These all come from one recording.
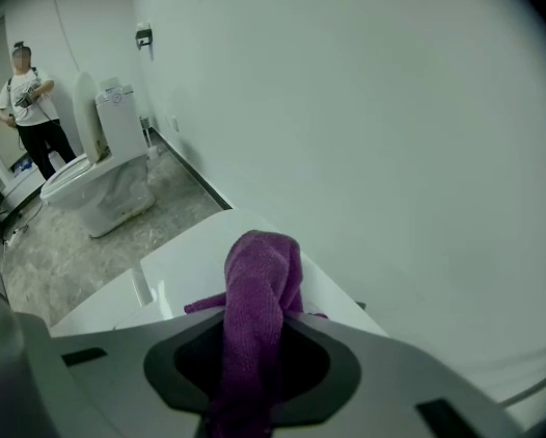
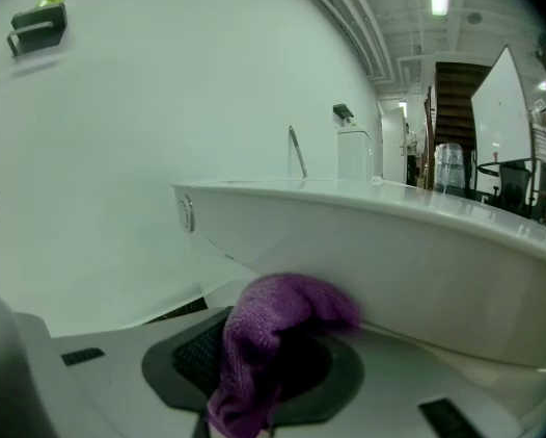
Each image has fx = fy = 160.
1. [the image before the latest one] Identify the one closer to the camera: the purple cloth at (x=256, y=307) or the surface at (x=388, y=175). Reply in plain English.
The purple cloth at (x=256, y=307) is closer.
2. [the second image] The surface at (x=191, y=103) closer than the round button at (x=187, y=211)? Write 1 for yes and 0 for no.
0
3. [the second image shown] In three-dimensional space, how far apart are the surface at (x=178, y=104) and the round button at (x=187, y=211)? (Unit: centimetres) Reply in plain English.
~45.2 centimeters
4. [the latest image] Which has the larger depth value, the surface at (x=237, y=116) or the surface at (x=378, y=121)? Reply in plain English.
The surface at (x=378, y=121).
